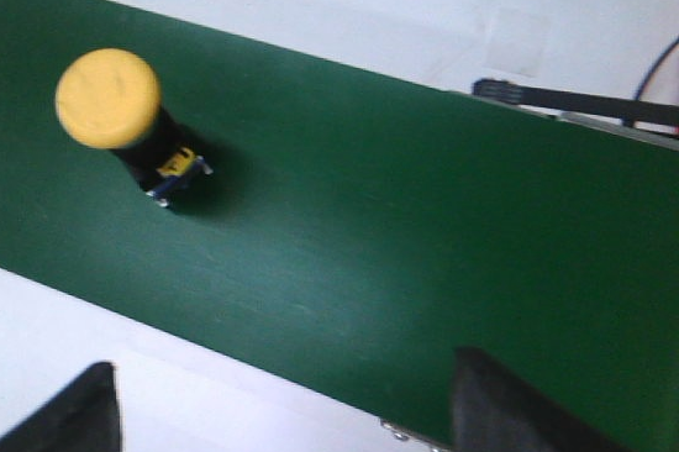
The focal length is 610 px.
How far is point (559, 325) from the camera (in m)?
0.251
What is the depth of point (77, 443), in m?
0.094
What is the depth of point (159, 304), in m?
0.274
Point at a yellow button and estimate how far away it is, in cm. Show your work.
Location: (109, 89)
Endpoints: (56, 98), (159, 98)
Size in pixels = 159 - 56 = 103 px
True size: about 3.6 cm
Distance from the camera = focal length * true size / size in pixels = 610 * 3.6 / 103 = 21.3 cm
